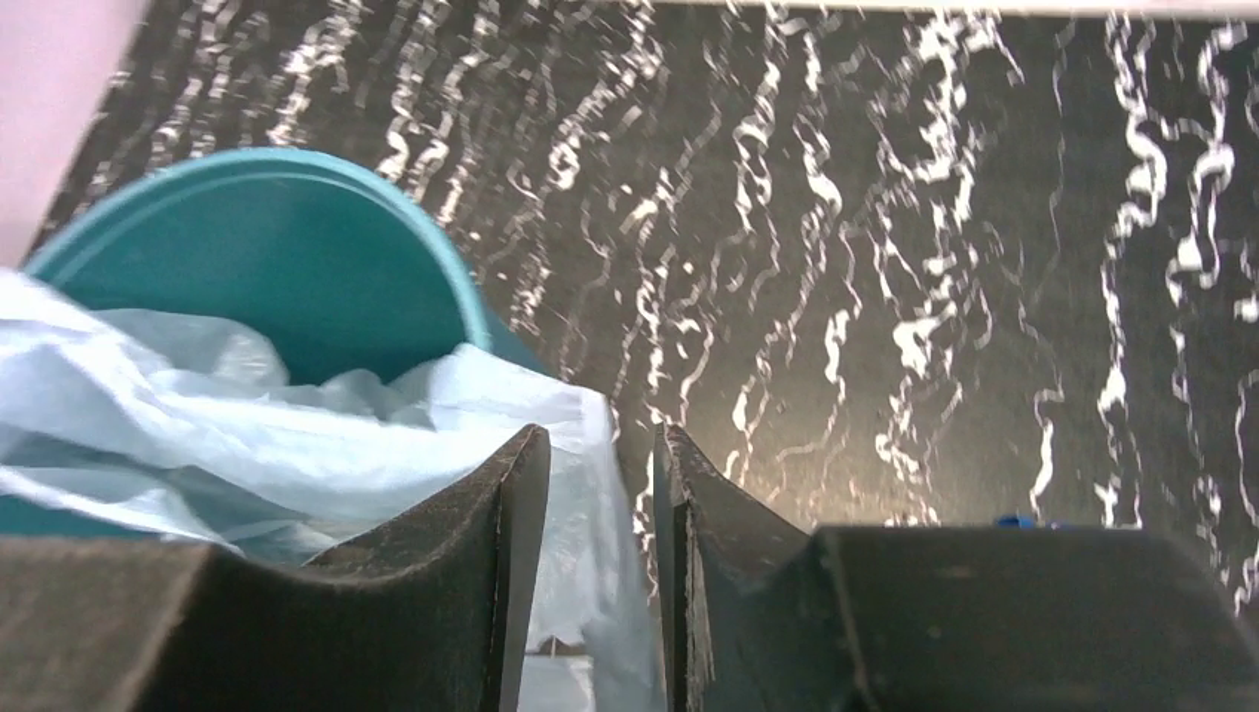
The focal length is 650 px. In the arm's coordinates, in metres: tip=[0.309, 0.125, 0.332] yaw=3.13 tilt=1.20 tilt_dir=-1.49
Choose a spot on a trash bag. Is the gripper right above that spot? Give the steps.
Trash bag: at (164, 436)
Where the gripper would land: (723, 528)
Gap right in the picture ≈ -0.161 m
Gap up in the picture ≈ 0.015 m
Picture right, in the arm's axes = (cos(yaw), sin(yaw)) = (cos(3.13), sin(3.13)) = (-1.000, 0.012)
Picture up, in the arm's axes = (-sin(yaw), cos(yaw)) = (-0.012, -1.000)
Move = gap right * picture right + gap up * picture up = -0.161 * (-1.000, 0.012) + 0.015 * (-0.012, -1.000) = (0.161, -0.017) m
New position = tip + move = (0.309, 0.125) + (0.161, -0.017) = (0.470, 0.108) m
Distance to move = sqrt(0.161^2 + (-0.017)^2) = 0.162 m
Lined up (within 0.02 m)? 0.162 >= 0.02, so no
